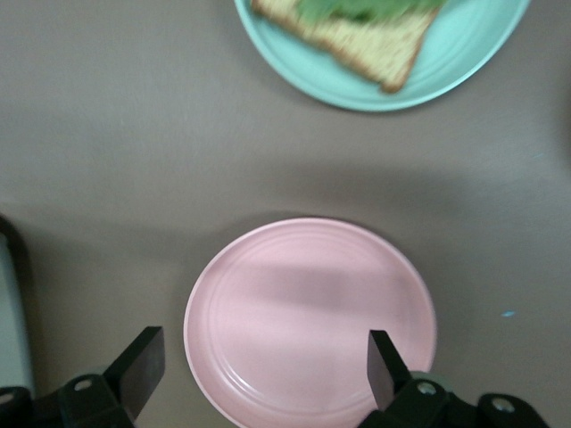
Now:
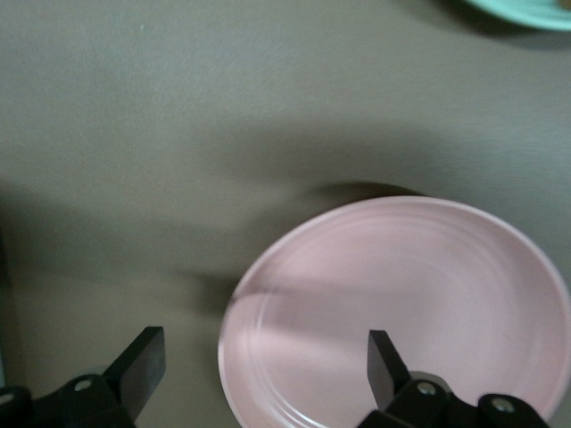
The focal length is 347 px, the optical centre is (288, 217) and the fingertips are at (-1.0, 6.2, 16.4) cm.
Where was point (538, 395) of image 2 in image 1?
[417, 354]
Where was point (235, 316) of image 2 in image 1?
[198, 300]
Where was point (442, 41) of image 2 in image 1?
[308, 116]
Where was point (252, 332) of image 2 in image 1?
[211, 312]
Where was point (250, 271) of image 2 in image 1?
[210, 264]
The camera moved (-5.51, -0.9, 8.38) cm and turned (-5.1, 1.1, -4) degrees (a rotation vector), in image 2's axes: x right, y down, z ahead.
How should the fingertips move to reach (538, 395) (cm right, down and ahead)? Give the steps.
Same point in image 1: (417, 354)
Lens distortion: small
With the camera's turn undone = (417, 354) rotated by (5.1, -1.1, 4) degrees = (397, 327)
Shift in x = 397 - 538 = -141 px
Pixels from centre = 397 - 288 = 109 px
Depth = (focal length * move right - pixels from centre * move ahead) / shift = (347 * (-5.51) - 109 * 8.38) / (-141) = (-1911.97 - 913.42) / (-141) = -2825.39 / (-141) = 20.0 cm
Right of the camera ~ 14.6 cm
Down from the camera ~ 10.4 cm
From the fingertips = (right, down, depth) - fingertips = (14.6, 10.4, 20.0) - (-1.0, 6.2, 16.4) = (15.6, 4.2, 3.6) cm
Between the fingers? no
